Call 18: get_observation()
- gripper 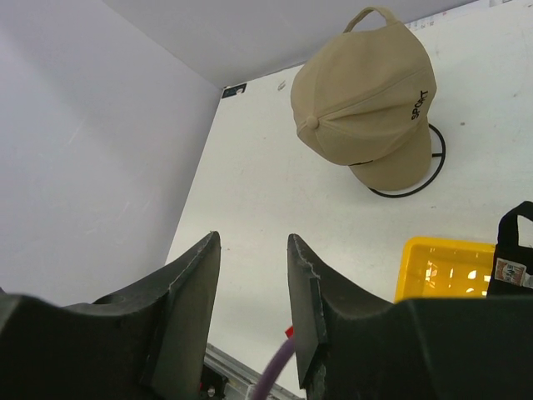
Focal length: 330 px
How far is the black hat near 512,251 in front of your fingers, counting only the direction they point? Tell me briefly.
Something like 9.8 centimeters.
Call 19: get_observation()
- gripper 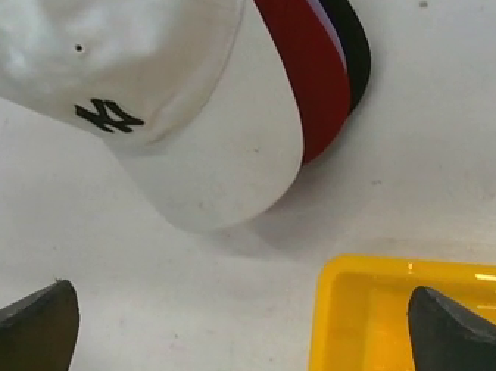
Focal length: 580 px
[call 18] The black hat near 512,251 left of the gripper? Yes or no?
no
